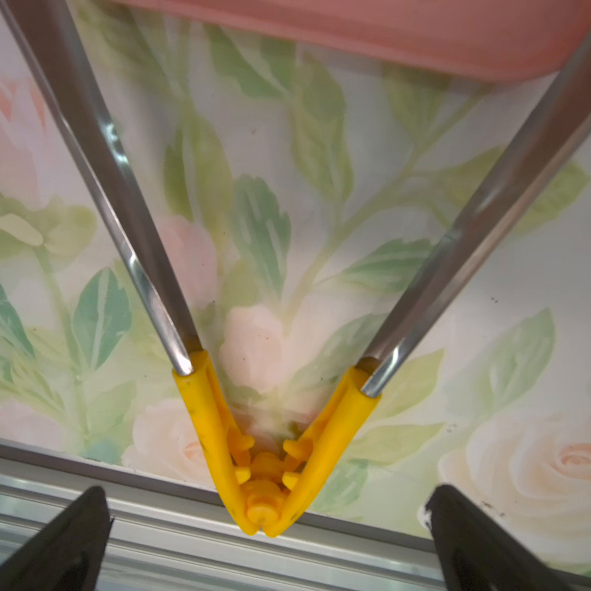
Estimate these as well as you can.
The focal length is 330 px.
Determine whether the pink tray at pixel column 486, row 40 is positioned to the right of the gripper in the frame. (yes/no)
yes
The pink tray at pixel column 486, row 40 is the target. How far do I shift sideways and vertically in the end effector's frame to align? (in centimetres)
right: 6.5, up: 11.1
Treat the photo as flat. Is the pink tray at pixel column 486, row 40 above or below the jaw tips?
above
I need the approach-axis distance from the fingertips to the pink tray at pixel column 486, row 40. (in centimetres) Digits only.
6.3
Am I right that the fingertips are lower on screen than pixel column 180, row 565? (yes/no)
no
